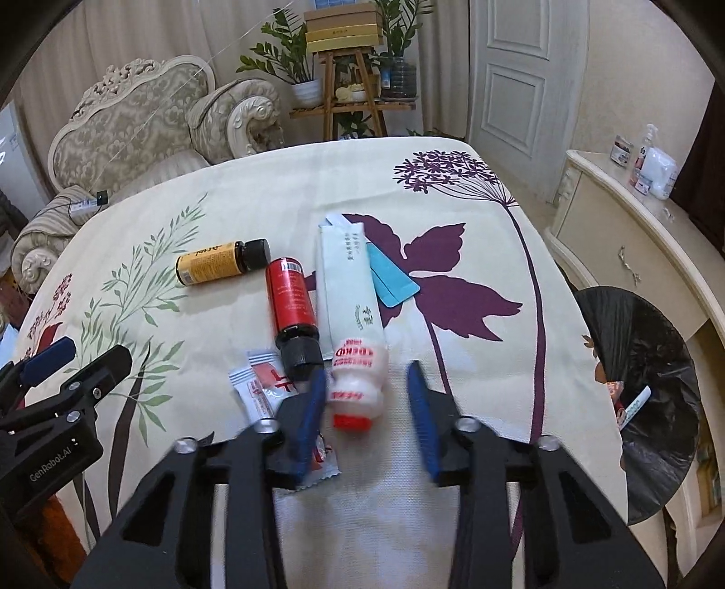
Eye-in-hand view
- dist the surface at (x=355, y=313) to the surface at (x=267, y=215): 145 millimeters
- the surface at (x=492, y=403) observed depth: 117 millimeters
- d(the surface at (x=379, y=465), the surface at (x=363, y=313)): 77 millimeters
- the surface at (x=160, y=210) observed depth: 280 millimeters
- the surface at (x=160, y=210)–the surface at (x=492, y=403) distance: 408 millimeters
